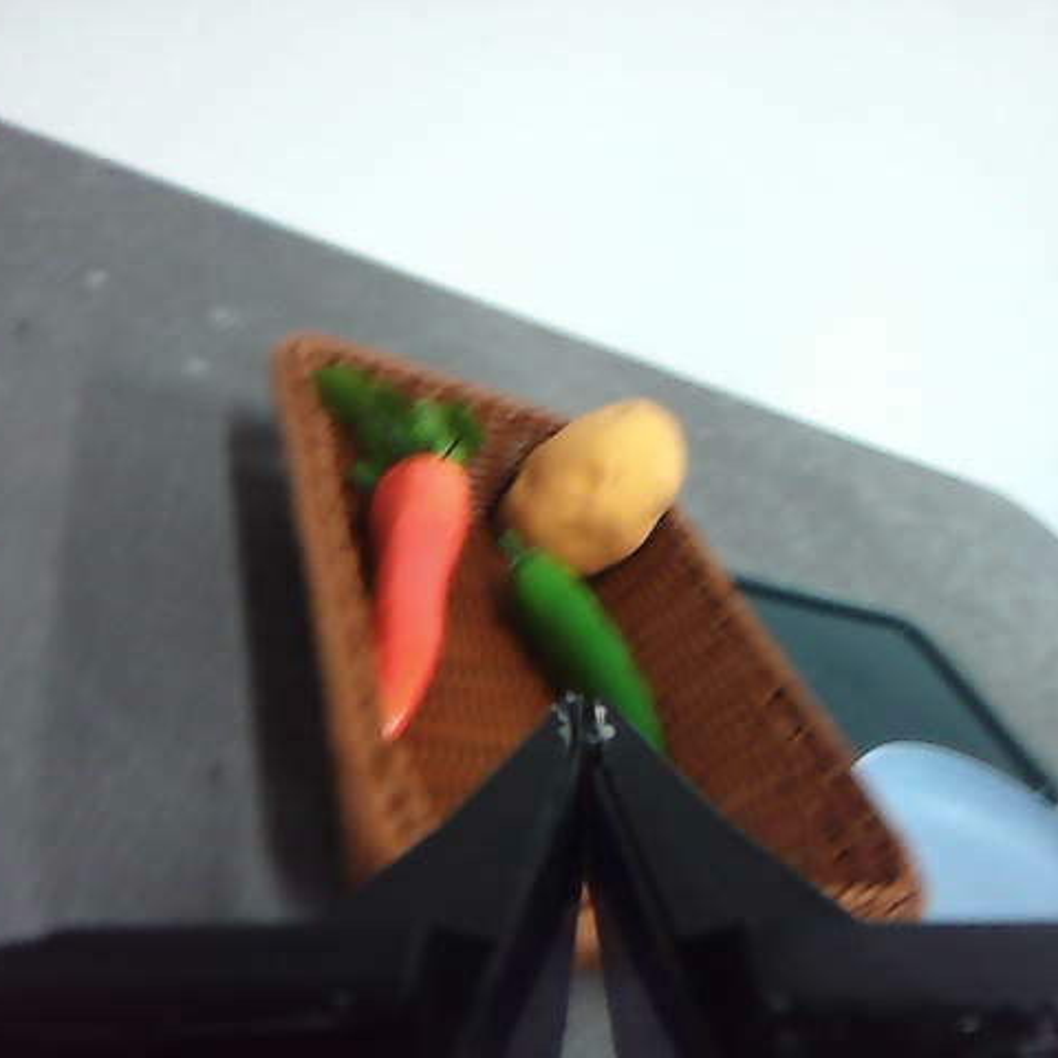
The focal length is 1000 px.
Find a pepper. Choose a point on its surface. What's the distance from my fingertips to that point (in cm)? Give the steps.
Where the fingertips would meet: at (584, 732), depth ≈ 13.3 cm
Pepper: at (576, 640), depth ≈ 38.2 cm
Ahead = object depth - fingertip depth = 38.2 - 13.3 = 24.9 cm
Right of the fingertips ≈ -0.3 cm
Down from the fingertips ≈ 1.5 cm
Total distance = sqrt(ahead^2 + right^2 + down^2) = sqrt(24.9^2 + (-0.3)^2 + 1.5^2) = 24.9 cm
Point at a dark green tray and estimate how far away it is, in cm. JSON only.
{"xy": [884, 682], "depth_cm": 58.0}
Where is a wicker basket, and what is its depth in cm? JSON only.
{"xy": [752, 739], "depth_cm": 37.6}
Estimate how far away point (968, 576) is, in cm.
85.2
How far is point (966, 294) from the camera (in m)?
0.97
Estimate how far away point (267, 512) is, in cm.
41.7
